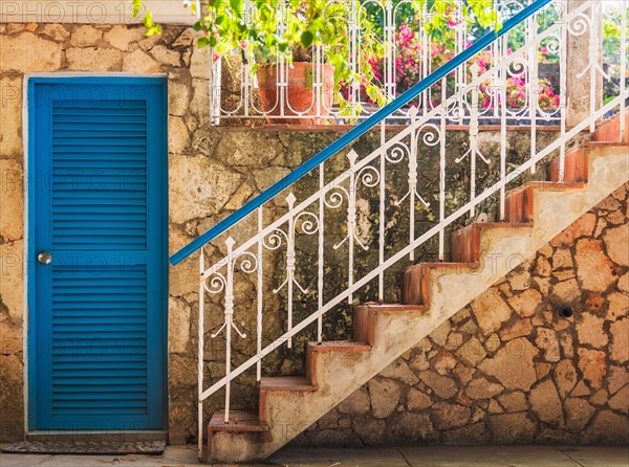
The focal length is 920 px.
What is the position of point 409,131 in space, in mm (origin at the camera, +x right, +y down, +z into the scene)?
(538, -580, 5242)

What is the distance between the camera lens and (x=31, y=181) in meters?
6.20

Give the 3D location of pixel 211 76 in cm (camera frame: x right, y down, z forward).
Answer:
(-69, -105, 621)

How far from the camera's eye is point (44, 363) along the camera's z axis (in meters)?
6.20

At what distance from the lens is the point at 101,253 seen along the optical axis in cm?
622

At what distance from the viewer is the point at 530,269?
20.7 feet

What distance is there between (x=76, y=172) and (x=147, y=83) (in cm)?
77

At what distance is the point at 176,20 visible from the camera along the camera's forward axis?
610cm

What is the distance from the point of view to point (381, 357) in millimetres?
5316

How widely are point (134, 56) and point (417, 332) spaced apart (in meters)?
2.65

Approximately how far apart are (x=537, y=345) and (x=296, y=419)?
6.24 feet

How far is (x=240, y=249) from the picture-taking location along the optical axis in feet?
17.8

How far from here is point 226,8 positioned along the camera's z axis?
15.5 feet

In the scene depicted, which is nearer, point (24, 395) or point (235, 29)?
point (235, 29)

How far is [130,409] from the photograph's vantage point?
624 cm

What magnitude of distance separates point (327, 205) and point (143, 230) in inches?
50.3

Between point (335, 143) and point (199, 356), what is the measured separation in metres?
1.51

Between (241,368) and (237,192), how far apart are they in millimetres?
1288

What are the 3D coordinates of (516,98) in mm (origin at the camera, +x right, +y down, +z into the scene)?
(2026, -1353, 9281)

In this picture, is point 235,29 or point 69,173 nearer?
point 235,29
